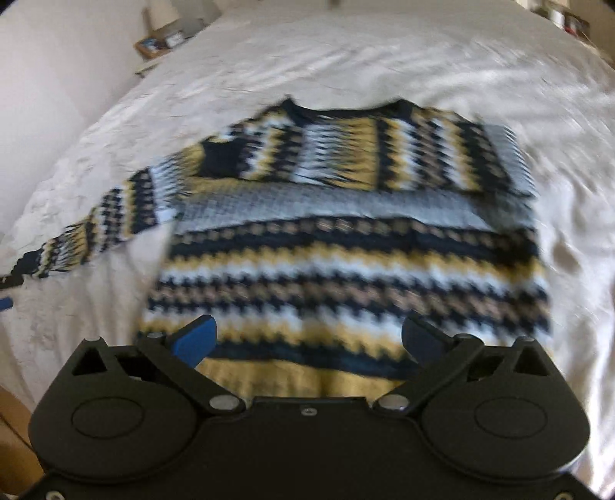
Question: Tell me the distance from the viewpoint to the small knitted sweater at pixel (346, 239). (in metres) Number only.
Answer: 0.251

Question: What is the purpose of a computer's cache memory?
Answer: Storing frequently used data for faster access.

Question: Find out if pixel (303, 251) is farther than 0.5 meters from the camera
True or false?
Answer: False.

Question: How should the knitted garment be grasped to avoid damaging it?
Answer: Gently, without snagging or stretching the knit.

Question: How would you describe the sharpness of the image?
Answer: Somewhat soft and blurry.

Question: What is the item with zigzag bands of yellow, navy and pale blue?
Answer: It is a patterned knitted sweater.

